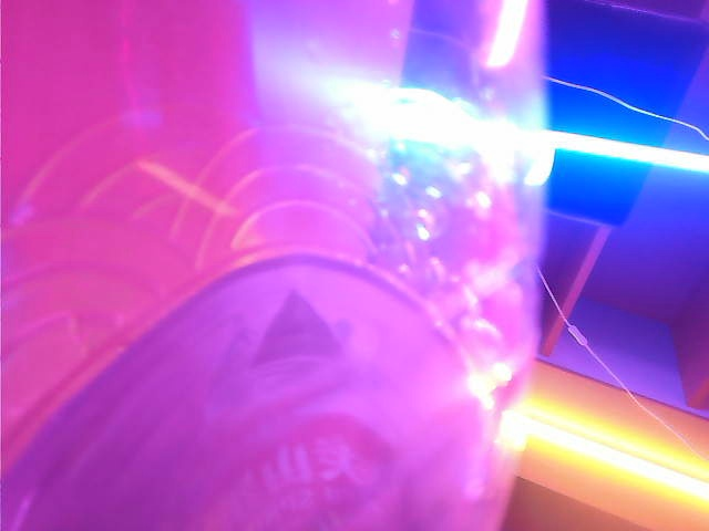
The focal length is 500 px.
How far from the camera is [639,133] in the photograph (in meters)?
0.973

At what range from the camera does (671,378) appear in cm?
143.0

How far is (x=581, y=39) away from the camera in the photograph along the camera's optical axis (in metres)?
0.945

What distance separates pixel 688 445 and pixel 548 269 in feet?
1.811

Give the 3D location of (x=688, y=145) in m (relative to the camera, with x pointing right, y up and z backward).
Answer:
(0.695, 0.252, -1.072)

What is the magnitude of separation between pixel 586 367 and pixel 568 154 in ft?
2.370

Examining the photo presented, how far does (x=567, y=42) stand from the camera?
950 millimetres

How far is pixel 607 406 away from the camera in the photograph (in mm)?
1290

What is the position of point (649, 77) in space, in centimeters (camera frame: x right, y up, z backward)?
(54.1, 34.9, -94.8)

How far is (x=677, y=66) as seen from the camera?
0.936m

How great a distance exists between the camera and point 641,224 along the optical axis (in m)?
1.439

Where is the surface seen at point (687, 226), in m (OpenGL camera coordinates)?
(0.908, 0.105, -1.408)

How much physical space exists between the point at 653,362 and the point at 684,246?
0.346m

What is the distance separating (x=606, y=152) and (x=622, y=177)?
75 millimetres

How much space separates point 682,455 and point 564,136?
0.828 m

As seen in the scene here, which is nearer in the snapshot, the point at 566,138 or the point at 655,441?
the point at 566,138

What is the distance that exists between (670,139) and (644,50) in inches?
8.34

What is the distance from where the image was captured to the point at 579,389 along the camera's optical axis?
1.321m

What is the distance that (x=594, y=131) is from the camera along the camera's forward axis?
98.2 cm
